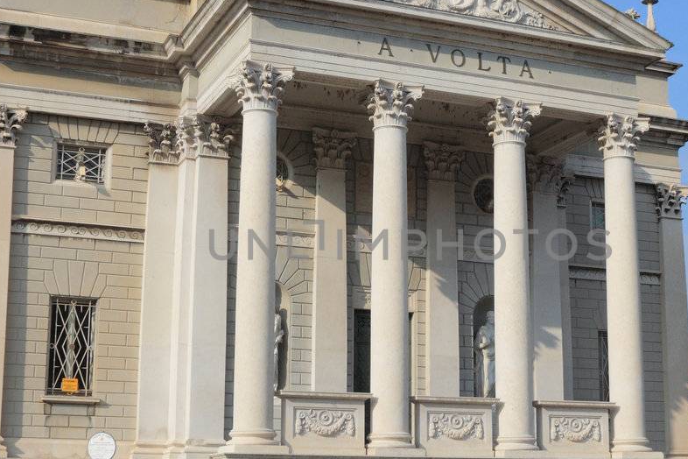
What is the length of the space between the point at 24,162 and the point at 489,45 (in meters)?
11.0

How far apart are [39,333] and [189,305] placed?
3437 mm

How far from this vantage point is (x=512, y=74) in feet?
92.9

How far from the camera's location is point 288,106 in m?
30.3

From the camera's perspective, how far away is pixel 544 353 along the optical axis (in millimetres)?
31366

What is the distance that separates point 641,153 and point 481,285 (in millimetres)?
7194

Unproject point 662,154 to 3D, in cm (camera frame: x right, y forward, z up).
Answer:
(925, 3588, 218)

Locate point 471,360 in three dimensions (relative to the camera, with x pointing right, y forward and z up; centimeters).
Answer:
(321, 3132, -330)

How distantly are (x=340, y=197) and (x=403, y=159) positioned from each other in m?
4.20

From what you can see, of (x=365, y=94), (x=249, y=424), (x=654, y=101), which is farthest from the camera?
(x=654, y=101)

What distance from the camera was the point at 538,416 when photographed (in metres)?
27.0

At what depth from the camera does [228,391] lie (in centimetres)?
2858

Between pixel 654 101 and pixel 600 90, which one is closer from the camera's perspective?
pixel 600 90

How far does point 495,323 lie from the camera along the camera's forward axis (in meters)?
27.1

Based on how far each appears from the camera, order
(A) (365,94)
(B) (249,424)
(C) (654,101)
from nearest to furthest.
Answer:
(B) (249,424), (A) (365,94), (C) (654,101)

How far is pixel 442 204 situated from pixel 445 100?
434cm

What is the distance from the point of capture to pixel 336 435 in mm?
25098

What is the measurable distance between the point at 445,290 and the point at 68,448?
387 inches

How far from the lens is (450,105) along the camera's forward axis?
3026 cm

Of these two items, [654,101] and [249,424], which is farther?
[654,101]

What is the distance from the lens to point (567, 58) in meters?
28.9

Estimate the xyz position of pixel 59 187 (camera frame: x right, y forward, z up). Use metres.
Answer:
(-6.62, 29.43, 0.97)

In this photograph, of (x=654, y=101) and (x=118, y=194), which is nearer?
(x=118, y=194)
